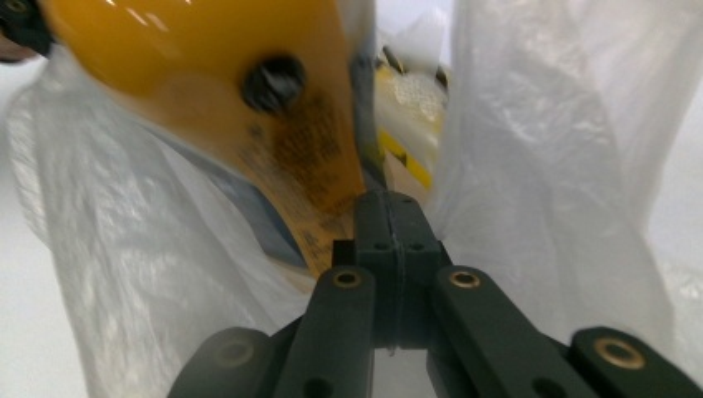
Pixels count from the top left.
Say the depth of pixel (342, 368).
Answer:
About 54 mm
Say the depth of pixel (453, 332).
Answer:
About 66 mm
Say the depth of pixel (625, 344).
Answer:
About 57 mm
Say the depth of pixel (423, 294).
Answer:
About 83 mm
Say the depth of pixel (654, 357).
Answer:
About 56 mm
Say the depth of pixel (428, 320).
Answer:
About 84 mm
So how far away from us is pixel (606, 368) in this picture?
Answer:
About 54 mm
